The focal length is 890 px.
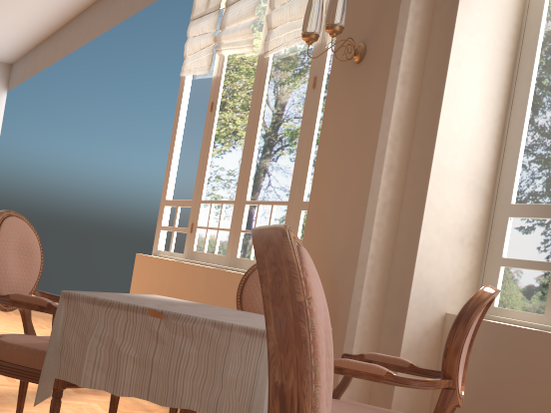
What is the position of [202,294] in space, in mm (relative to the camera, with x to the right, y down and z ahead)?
(-531, 641, 6384)

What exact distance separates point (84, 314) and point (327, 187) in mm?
1746

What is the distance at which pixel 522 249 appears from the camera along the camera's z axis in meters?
3.87

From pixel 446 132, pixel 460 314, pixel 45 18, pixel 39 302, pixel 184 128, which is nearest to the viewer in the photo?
pixel 460 314

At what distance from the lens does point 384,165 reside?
404 cm

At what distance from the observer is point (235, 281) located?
593 cm

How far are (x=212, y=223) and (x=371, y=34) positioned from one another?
2.90 meters

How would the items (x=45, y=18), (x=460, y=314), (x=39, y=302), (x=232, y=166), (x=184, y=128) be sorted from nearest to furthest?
(x=460, y=314)
(x=39, y=302)
(x=232, y=166)
(x=184, y=128)
(x=45, y=18)

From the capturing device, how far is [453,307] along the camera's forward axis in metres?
4.00

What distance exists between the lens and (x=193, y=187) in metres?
7.34

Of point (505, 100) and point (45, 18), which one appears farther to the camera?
point (45, 18)

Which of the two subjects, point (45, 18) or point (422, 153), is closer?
point (422, 153)

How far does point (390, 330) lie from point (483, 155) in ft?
2.89

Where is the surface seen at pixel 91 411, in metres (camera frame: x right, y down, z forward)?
(-0.93, 1.04, 4.38)

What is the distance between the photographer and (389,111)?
4.06 m

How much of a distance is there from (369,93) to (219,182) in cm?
283

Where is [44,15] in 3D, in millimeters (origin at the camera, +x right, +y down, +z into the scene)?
(-3411, -2825, 12993)

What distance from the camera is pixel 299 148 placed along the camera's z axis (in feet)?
19.0

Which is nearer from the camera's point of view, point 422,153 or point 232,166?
point 422,153

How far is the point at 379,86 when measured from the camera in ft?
13.6

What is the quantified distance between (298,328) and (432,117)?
3.16 meters

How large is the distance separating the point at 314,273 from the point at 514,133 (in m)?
3.12

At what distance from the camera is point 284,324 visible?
951 millimetres
